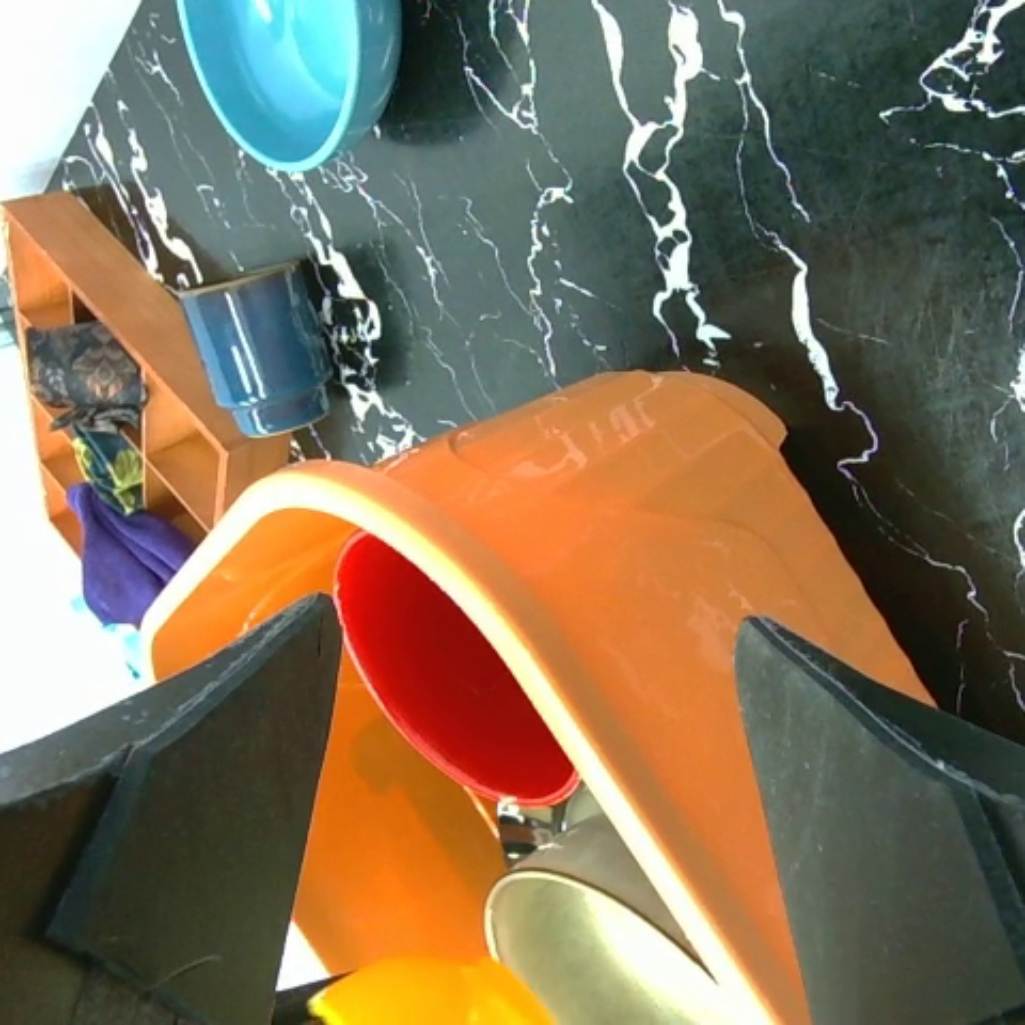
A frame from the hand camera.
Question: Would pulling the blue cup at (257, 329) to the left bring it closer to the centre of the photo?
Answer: no

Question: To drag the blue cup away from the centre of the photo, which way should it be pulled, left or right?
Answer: left

